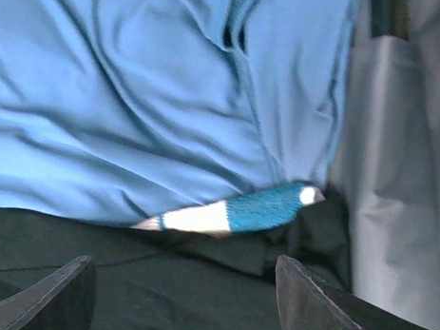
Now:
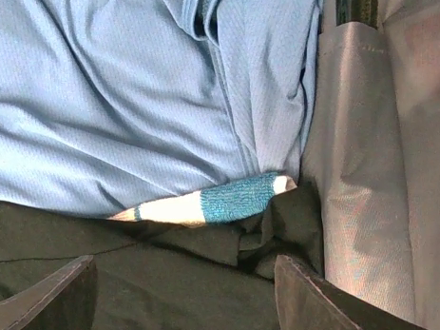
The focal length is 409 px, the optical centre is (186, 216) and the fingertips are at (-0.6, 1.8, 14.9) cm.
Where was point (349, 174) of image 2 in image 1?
[380, 187]
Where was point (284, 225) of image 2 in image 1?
[311, 236]
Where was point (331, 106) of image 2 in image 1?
[361, 119]
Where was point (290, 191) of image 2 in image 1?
[318, 203]
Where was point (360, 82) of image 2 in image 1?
[392, 95]
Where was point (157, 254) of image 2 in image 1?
[182, 263]
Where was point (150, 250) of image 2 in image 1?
[175, 259]
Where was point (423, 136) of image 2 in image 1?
out of view
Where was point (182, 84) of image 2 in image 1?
[208, 94]
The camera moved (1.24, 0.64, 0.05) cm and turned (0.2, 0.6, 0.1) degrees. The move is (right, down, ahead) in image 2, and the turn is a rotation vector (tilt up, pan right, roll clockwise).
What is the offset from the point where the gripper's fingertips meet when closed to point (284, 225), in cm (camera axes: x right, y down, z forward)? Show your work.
Match in image 1: (311, 236)
Lens distortion: small
Without the rotation = (311, 236) rotated by (-0.2, -0.6, -0.1) degrees = (306, 237)
Disparity in x = 306 − 284 = 22 px
Pixels from centre = 306 − 186 = 120 px
Depth = (focal length × move right − pixels from centre × move ahead) ÷ disparity = (409 × 1.24 − 120 × 0.05) ÷ 22 = (507.16 − 6) ÷ 22 = 501.16 ÷ 22 = 22.8 cm
Right of the camera = (x − centre x) × depth ÷ focal length = (284 − 186) × 22.8 ÷ 409 = 5.5 cm
Down from the camera = (y − centre y) × depth ÷ focal length = (225 − 216) × 22.8 ÷ 409 = 0.5 cm
From the fingertips = (right, down, depth) − fingertips = (5.5, 0.5, 22.8) − (-0.6, 1.8, 14.9) = (6.1, -1.3, 7.9) cm
Would the fingertips close on that exact spot? no
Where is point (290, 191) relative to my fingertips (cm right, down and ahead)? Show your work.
Match in image 1: (318, 203)
Lens distortion: small
Without the rotation = (318, 203) rotated by (-0.2, -0.6, -0.1) degrees = (313, 204)
Disparity in x = 313 − 290 = 23 px
Pixels from centre = 313 − 186 = 127 px
Depth = (focal length × move right − pixels from centre × move ahead) ÷ disparity = (409 × 1.24 − 127 × 0.05) ÷ 23 = (507.16 − 6.35) ÷ 23 = 500.81 ÷ 23 = 21.8 cm
Right of the camera = (x − centre x) × depth ÷ focal length = (290 − 186) × 21.8 ÷ 409 = 5.5 cm
Down from the camera = (y − centre y) × depth ÷ focal length = (191 − 216) × 21.8 ÷ 409 = -1.3 cm
From the fingertips = (right, down, depth) − fingertips = (5.5, -1.3, 21.8) − (-0.6, 1.8, 14.9) = (6.1, -3.1, 6.9) cm
Would the fingertips close on that exact spot? no
